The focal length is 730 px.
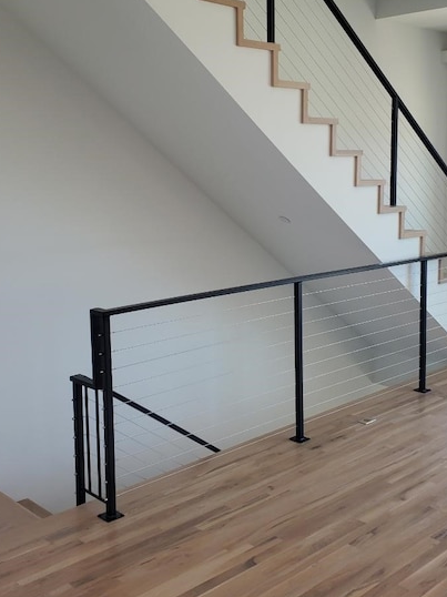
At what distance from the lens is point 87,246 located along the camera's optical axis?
170 inches

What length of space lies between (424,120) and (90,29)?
3.71 m

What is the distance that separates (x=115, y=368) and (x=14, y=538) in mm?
1561

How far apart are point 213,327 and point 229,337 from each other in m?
0.18

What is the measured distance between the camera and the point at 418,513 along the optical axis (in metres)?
3.02

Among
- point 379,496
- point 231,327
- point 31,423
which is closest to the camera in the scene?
point 379,496

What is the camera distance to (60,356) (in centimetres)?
428

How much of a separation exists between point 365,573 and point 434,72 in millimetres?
4957

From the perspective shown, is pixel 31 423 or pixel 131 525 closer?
pixel 131 525

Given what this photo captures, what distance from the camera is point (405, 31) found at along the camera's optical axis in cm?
597

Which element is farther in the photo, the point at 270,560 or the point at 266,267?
the point at 266,267

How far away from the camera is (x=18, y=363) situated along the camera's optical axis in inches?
161

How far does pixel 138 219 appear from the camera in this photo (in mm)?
4564

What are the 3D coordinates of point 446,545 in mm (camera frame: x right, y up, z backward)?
(830, -914, -2764)

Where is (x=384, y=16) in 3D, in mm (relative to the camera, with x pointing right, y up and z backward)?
(1273, 2233, -5597)

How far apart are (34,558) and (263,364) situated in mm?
2950

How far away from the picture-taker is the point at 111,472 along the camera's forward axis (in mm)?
2932

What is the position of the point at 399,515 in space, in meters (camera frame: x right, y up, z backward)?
(0.71, -0.87, -3.00)

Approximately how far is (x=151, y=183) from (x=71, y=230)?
0.64 meters

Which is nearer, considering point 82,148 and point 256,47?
point 256,47

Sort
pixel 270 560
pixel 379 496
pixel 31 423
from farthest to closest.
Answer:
1. pixel 31 423
2. pixel 379 496
3. pixel 270 560

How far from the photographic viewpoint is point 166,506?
3110 mm

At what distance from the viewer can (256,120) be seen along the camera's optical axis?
141 inches
